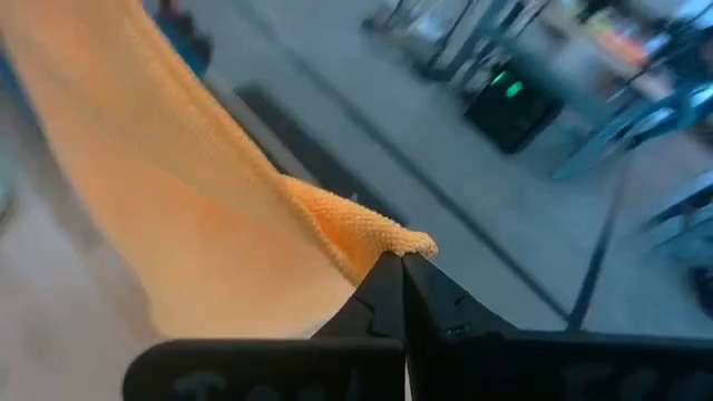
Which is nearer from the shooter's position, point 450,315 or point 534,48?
point 450,315

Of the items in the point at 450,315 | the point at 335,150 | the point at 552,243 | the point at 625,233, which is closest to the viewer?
the point at 450,315

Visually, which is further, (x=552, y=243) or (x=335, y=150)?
(x=552, y=243)

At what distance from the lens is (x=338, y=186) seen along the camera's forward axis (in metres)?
1.75

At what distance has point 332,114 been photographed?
2083 mm

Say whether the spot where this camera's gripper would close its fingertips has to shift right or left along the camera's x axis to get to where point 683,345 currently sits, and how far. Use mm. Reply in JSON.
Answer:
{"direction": "right", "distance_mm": 21}

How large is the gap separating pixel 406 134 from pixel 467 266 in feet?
3.02

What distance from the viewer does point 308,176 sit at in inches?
67.03

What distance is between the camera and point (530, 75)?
7.667 ft

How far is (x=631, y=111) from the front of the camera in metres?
2.26

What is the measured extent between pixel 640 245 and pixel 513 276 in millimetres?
1454

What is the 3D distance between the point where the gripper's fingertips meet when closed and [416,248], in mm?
8

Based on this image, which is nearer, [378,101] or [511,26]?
[378,101]

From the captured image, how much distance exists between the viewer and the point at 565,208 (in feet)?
8.18

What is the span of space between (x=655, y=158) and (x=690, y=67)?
172.2 cm

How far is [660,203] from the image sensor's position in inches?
124.49

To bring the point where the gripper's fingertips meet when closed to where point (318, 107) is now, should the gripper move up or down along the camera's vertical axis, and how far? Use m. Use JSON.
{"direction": "up", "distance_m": 0.558}

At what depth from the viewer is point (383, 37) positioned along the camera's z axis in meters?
3.00

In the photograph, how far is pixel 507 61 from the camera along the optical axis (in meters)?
2.42

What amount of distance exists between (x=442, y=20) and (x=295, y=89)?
1.77 metres

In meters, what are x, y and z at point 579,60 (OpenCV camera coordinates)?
(1.477, -0.947, 2.397)

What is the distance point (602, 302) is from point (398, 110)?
1661 millimetres

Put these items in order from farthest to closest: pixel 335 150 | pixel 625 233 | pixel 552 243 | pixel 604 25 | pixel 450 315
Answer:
1. pixel 625 233
2. pixel 604 25
3. pixel 552 243
4. pixel 335 150
5. pixel 450 315

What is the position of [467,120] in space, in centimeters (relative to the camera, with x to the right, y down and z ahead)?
(79.5, -59.8, 265.4)

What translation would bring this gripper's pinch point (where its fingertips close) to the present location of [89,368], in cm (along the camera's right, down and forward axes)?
(-22.8, 11.5, 17.9)

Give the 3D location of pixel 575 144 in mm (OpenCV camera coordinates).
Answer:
(1569, -420, 2605)

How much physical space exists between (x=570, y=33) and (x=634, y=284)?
164.3 centimetres
